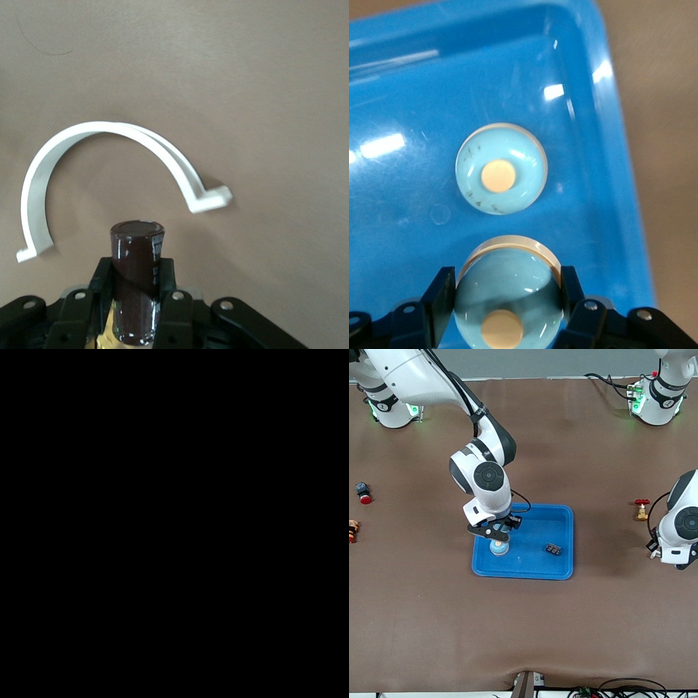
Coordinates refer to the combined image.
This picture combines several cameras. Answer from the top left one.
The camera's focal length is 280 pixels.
### How far back from the lens is the dark brown capacitor at pixel x=135, y=251?
13.8 cm.

### Is the camera more than 40 cm away from the white curved clip at pixel x=114, y=127?
No.

### Quick one: depth of point x=348, y=320?
20.7 cm.

### What distance separates point x=164, y=187 from the camera?
22.6 cm.

### Estimate depth: point x=42, y=26.
23.0 cm.

### Of the two, point x=4, y=247 and point x=78, y=32, which one is farther back?
Point x=4, y=247.

### Please determine how far apart the dark brown capacitor at pixel x=135, y=251 and the white curved clip at pixel x=114, y=127 are.
10.1 cm.

### distance camera point x=121, y=243
13.9 cm.

